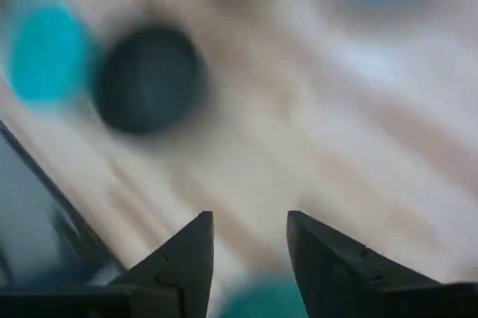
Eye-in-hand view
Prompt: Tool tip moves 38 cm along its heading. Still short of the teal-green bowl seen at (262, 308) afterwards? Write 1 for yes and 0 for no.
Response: 0

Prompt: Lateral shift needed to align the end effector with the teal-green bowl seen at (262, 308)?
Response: Looks like 41 mm to the right.

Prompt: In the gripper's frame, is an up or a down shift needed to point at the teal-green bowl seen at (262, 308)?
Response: It's down in the gripper's frame.

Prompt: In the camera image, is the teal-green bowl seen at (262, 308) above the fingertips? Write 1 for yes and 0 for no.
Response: 0.

